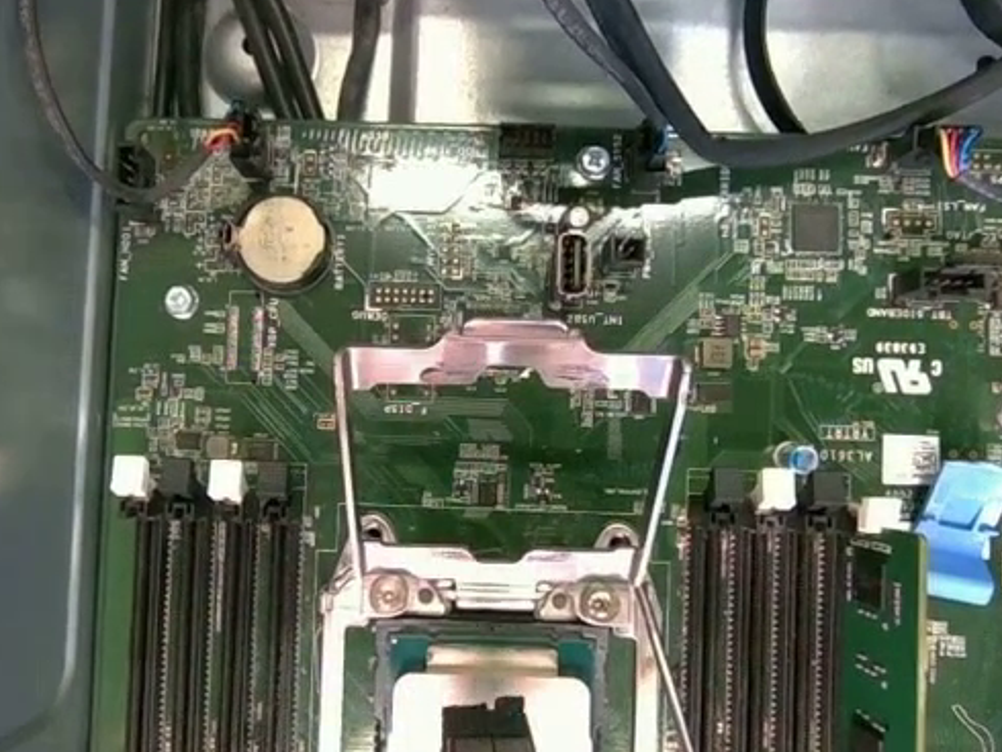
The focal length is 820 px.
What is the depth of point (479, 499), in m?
0.184
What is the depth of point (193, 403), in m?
0.187
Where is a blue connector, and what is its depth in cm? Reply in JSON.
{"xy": [960, 522], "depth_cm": 17.8}
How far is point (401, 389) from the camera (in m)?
0.186
